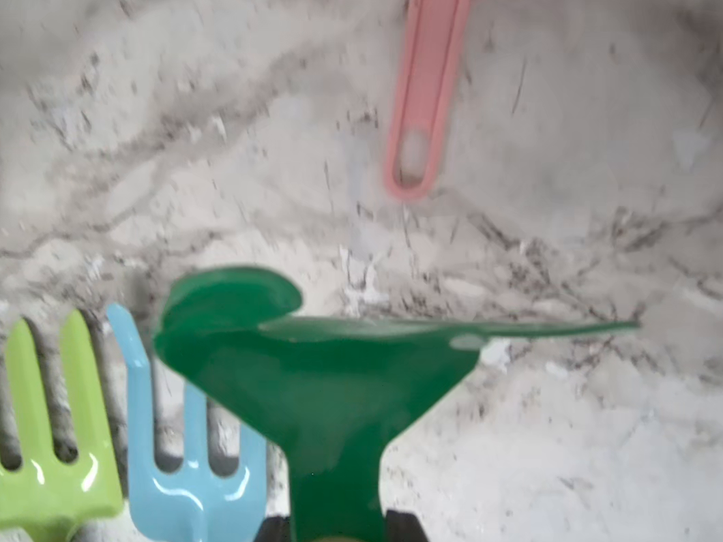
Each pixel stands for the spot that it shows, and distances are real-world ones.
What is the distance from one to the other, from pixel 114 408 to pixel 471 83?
0.661ft

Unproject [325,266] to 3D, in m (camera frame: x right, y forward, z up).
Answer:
(-0.016, 0.193, 0.001)

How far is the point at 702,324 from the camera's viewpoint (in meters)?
0.195

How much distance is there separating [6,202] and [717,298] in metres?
0.301

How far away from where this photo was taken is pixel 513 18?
0.187 meters

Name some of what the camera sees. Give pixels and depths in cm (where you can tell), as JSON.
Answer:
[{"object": "pink brush", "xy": [434, 20], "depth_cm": 18.3}, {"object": "dark green hand rake", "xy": [322, 388]}]

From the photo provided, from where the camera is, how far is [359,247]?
19.3 centimetres

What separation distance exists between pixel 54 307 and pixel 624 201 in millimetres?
245

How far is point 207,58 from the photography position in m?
0.187

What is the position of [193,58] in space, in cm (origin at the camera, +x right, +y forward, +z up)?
(-7.0, 18.7, 8.2)

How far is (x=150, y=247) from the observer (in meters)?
0.193

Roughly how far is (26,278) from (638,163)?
262 mm

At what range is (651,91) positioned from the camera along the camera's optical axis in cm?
18.9

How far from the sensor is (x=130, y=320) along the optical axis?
0.593ft

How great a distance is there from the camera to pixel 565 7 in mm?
186
